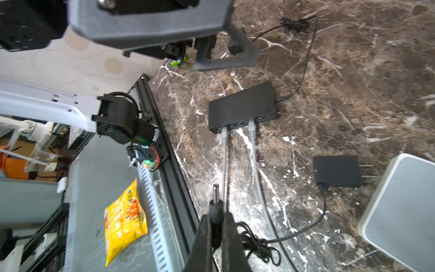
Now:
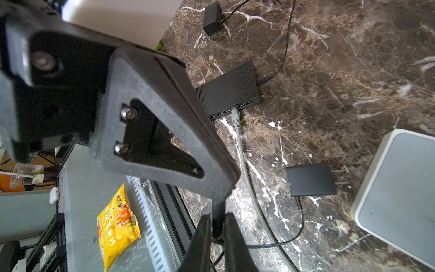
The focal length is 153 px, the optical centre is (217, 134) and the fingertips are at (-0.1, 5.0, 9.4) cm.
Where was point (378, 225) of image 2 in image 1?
[385, 240]
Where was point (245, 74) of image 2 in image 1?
[263, 91]
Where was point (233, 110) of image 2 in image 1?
[250, 122]
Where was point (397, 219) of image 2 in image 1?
[402, 235]
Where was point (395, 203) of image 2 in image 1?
[401, 221]
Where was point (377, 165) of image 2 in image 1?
[384, 184]
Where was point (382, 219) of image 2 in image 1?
[388, 235]
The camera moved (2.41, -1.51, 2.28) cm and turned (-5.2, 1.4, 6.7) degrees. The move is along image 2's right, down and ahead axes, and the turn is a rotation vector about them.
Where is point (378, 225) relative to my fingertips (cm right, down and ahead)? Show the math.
Match in image 1: (385, 240)
Lens distortion: small
Corrected for the turn = (385, 240) rotated by (5.2, -1.4, -6.7) degrees = (379, 200)
Shift in y = 200 − 225 = -25 px
Pixels from centre = 200 − 134 = 66 px
Depth = (focal length × move down − pixels from centre × move ahead) ÷ shift = (153 × (-1.51) − 66 × 2.28) ÷ (-25) = (-231.03 − 150.48) ÷ (-25) = -381.51 ÷ (-25) = 15.3 cm
Right of the camera ≈ 16.2 cm
Down from the camera ≈ 8.6 cm
From the fingertips = (right, down, depth) − fingertips = (16.2, 8.6, 15.3) − (-0.1, 5.0, 9.4) = (16.3, 3.6, 5.9) cm
Between the fingers? no
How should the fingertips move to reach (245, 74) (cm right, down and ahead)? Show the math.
Match in image 1: (263, 91)
Lens distortion: small, but non-square pixels can throw off triangulation
Estimated depth ≈ 25.6 cm
Right of the camera ≈ 4.6 cm
Down from the camera ≈ -9.5 cm
From the fingertips = (right, down, depth) − fingertips = (4.6, -9.5, 25.6) − (-0.1, 5.0, 9.4) = (4.7, -14.5, 16.2) cm
Between the fingers? no
